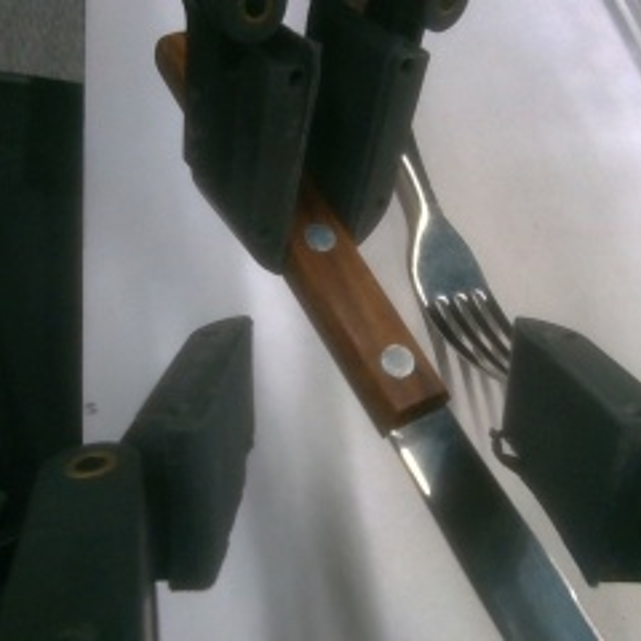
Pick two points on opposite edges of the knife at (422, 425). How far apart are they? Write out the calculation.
Real size ≈ 1.1 cm
Endpoints: (393, 444), (449, 409)
Size in the image = √((449 − 393)² + (444 − 409)²) = 66 px
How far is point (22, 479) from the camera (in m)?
0.195
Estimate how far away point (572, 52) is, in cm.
24.1
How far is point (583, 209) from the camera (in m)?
0.206
